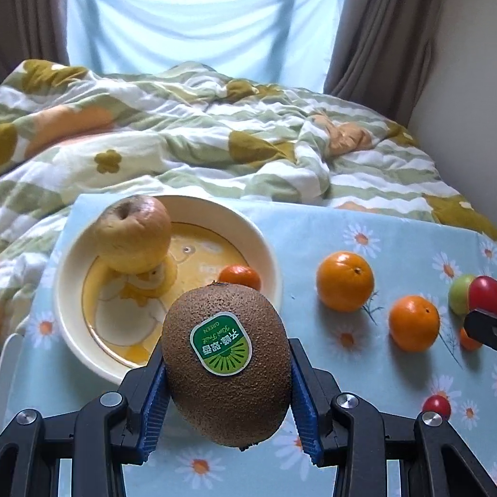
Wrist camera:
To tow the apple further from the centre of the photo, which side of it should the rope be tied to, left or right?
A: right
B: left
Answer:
B: left
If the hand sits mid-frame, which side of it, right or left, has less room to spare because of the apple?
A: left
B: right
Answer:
A: left
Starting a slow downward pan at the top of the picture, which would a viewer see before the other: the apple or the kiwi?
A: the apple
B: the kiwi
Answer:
A: the apple
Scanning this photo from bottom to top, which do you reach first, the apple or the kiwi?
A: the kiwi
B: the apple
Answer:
A: the kiwi
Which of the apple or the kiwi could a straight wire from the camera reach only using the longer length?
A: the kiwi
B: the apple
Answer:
B: the apple
